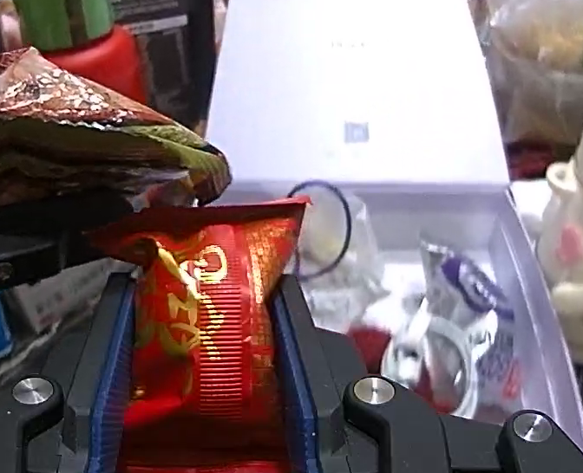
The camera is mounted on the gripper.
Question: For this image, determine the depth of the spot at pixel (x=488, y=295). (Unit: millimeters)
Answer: about 293 mm

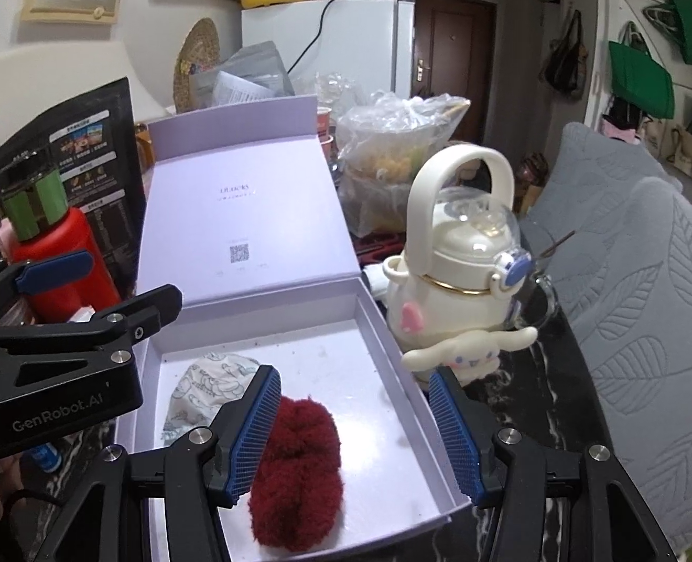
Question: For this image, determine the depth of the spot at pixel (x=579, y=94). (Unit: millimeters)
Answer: about 1299 mm

